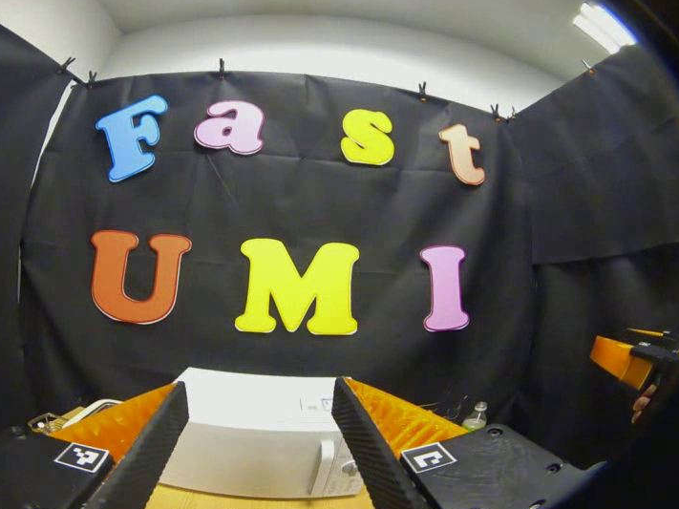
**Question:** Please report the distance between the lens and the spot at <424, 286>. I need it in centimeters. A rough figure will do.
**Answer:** 91cm

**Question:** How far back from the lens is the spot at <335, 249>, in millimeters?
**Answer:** 880mm

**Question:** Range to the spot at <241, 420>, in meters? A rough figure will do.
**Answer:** 0.40m

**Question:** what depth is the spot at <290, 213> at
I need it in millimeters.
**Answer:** 865mm

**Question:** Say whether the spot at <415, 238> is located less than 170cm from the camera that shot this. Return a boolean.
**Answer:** true

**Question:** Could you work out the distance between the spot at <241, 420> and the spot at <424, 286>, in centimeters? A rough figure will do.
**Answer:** 68cm

